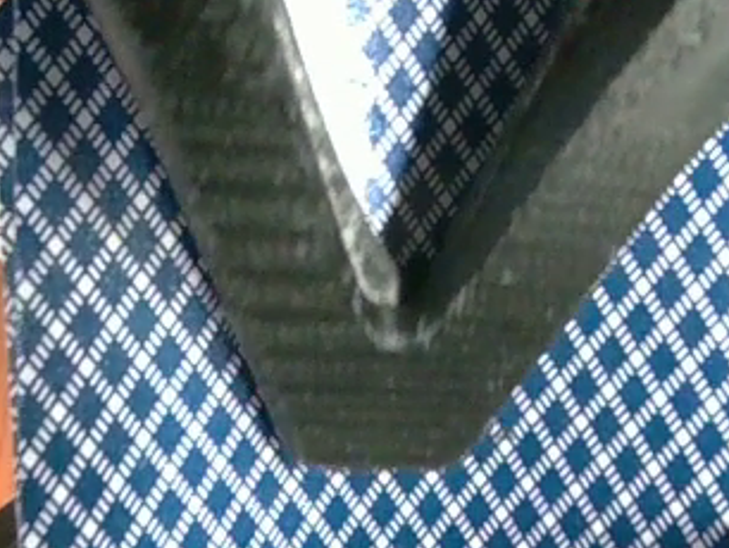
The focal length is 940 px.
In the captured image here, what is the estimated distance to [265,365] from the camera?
0.071 metres

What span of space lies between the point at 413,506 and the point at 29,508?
0.100ft

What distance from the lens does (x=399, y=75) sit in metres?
0.072

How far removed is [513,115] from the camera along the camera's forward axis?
0.070 meters

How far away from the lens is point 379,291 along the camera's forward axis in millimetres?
70

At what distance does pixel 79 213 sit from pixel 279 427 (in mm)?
23

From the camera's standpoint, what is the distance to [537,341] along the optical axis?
72 millimetres

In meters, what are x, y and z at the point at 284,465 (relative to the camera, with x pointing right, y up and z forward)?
(-0.006, -0.015, 0.078)

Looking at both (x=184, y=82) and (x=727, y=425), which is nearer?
(x=184, y=82)

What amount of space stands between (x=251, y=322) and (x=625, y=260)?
3.1cm

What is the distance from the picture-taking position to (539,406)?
0.260 ft

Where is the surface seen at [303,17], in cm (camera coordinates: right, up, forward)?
(-0.5, 2.0, 7.1)

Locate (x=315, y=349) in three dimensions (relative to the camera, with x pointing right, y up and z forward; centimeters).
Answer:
(-0.4, -0.5, 7.0)

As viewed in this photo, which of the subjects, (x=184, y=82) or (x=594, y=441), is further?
(x=594, y=441)

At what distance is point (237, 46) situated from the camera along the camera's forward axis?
0.057 meters

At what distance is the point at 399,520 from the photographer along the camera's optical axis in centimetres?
8.0

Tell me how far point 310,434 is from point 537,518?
0.071ft

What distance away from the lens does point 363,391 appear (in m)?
0.073

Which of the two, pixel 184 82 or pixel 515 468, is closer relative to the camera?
pixel 184 82

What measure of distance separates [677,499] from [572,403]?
0.041 feet

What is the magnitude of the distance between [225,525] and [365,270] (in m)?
0.025
